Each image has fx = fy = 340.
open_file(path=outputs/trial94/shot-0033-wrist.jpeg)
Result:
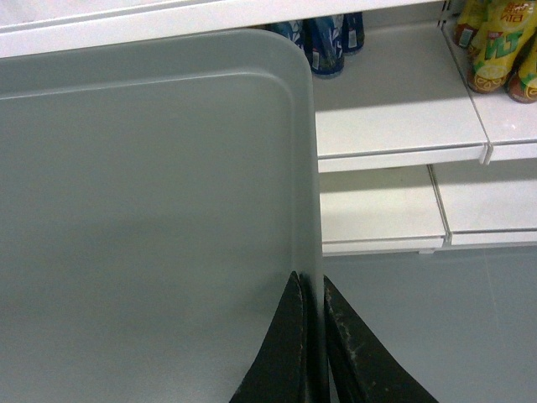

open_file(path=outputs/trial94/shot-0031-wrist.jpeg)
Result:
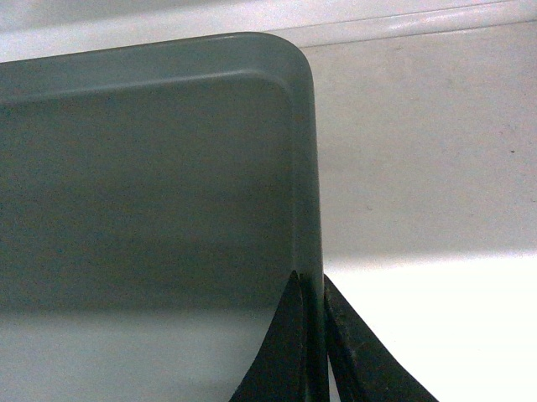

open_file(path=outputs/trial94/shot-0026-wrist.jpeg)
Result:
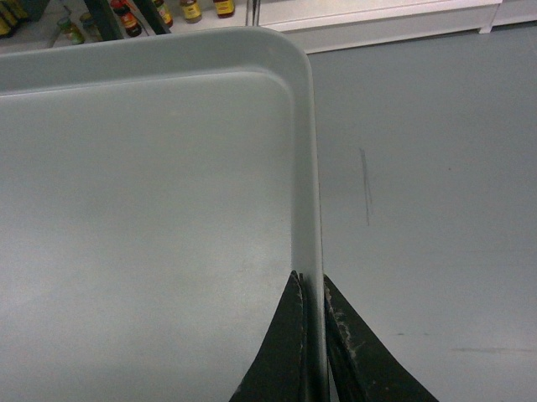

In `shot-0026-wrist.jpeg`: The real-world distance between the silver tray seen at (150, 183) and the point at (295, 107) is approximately 6.4 cm.
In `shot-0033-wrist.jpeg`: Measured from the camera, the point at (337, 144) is 62.0 cm away.
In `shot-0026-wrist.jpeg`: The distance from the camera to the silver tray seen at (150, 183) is 13.0 cm.
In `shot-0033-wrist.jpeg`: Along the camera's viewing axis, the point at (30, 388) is 10.6 cm out.
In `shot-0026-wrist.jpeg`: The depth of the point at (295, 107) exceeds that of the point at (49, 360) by 3.2 cm.
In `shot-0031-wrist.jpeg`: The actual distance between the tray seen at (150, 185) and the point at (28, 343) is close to 6.6 cm.
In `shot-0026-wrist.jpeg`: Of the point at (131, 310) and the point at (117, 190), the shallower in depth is the point at (131, 310).
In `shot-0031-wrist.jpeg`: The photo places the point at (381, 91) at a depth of 27.6 cm.
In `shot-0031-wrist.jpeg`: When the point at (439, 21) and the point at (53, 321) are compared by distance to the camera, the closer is the point at (53, 321).
